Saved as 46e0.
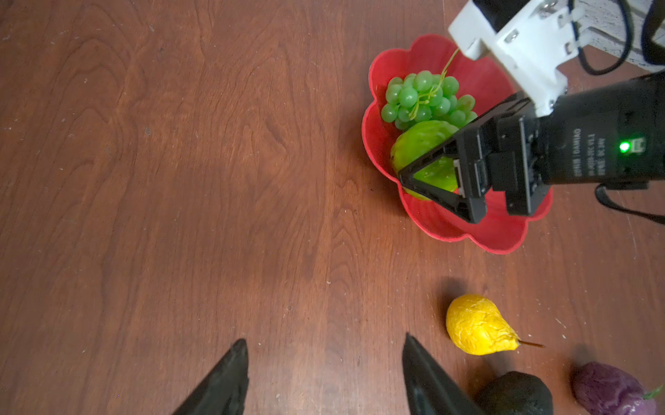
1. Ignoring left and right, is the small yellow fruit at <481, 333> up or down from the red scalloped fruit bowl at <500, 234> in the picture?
Down
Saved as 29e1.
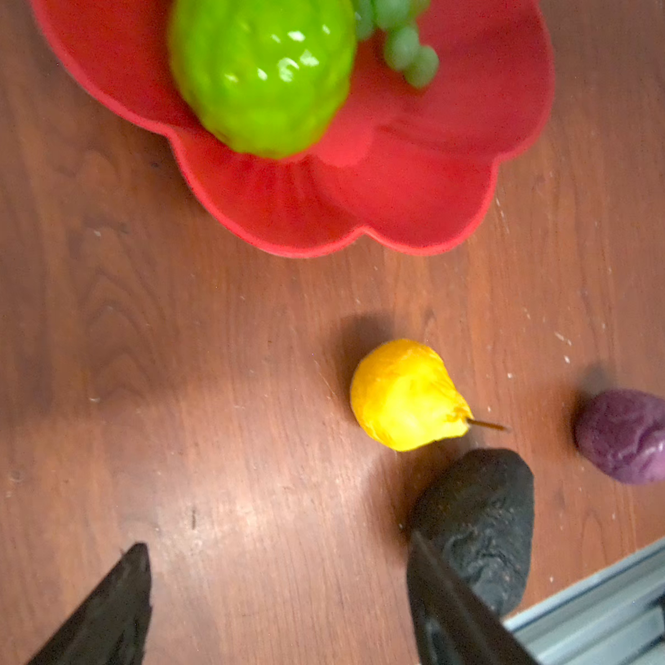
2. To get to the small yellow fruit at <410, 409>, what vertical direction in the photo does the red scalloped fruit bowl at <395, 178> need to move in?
Down
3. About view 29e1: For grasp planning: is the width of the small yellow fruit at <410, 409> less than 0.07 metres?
Yes
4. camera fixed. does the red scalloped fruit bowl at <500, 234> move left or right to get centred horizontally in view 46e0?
Left
